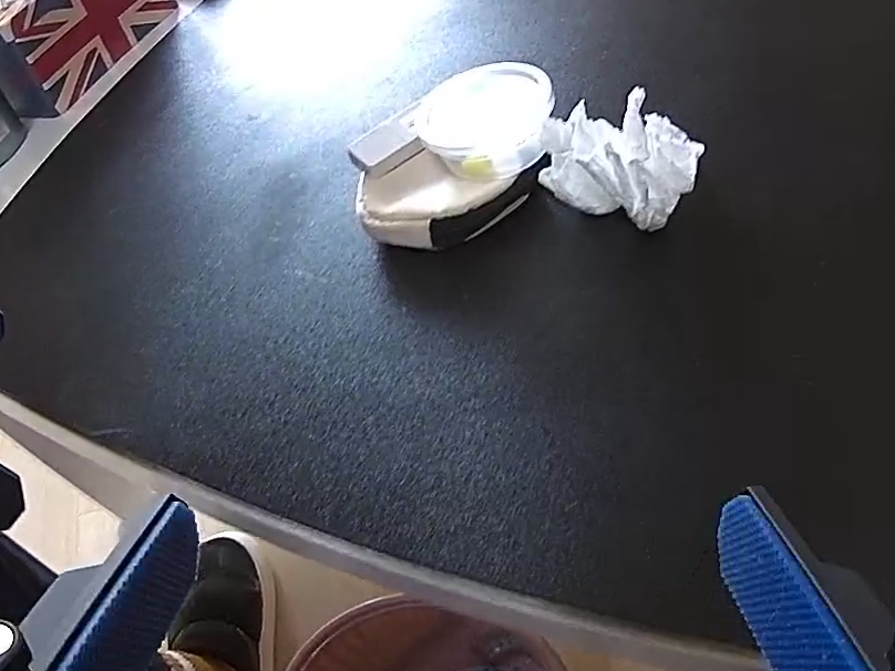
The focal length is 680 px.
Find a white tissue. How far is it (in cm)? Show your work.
Position in the image: (641, 165)
Edge pixels: (568, 119), (677, 201)
Size in pixels = sqrt((677 - 568)^2 + (201 - 119)^2) = 136 px
True size ≈ 5.4 cm
Distance from the camera = focal length * true size / size in pixels = 680 * 5.4 / 136 = 27.0 cm
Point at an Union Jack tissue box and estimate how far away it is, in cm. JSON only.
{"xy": [106, 10], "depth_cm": 47.3}
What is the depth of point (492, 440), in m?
0.229
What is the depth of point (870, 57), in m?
0.318
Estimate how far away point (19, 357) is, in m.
0.304
